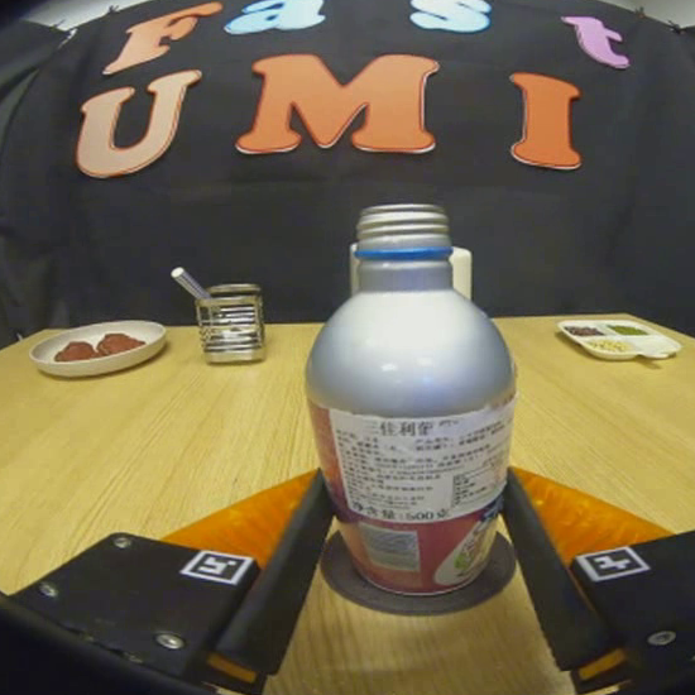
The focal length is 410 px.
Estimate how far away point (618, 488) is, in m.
0.211
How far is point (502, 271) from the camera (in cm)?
71.2
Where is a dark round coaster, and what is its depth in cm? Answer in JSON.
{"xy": [355, 585], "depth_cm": 13.7}
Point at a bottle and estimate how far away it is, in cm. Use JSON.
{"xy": [413, 418], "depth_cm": 9.9}
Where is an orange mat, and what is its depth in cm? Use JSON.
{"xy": [595, 519], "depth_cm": 9.6}
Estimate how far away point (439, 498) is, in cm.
10.7
